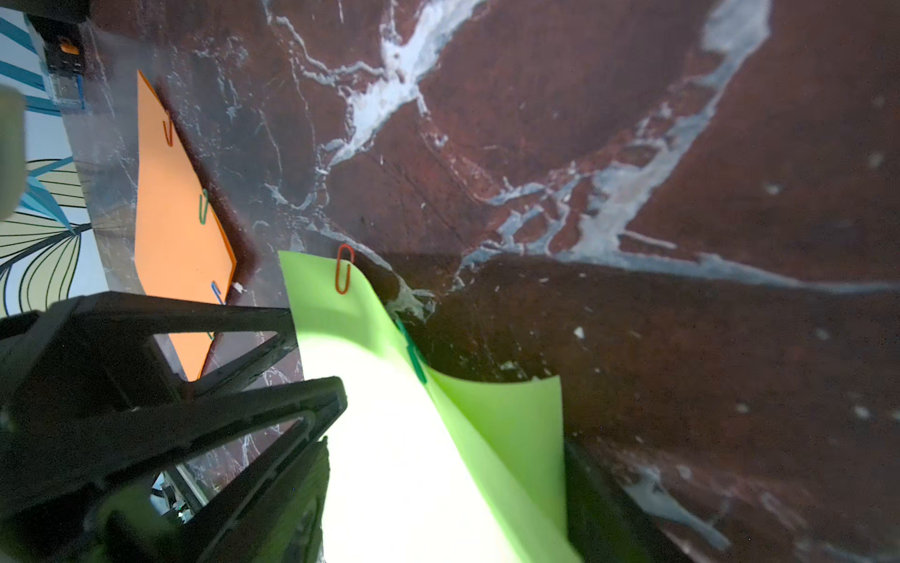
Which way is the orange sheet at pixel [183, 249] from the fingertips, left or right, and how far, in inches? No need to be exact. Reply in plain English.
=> The off-center distance of the orange sheet at pixel [183, 249] from the gripper centerline is 8 inches to the left.
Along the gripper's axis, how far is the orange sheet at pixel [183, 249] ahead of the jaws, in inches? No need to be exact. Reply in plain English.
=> The remaining forward travel before the fingers are even with the orange sheet at pixel [183, 249] is 6 inches.
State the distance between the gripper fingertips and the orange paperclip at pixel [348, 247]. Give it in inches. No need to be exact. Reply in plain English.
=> The gap from the gripper tips to the orange paperclip at pixel [348, 247] is around 3 inches.
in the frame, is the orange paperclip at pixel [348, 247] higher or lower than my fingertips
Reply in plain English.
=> In the frame, the orange paperclip at pixel [348, 247] appears higher than the fingertips.
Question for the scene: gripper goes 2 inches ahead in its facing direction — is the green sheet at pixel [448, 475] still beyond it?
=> No
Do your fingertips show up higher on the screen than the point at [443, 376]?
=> No.
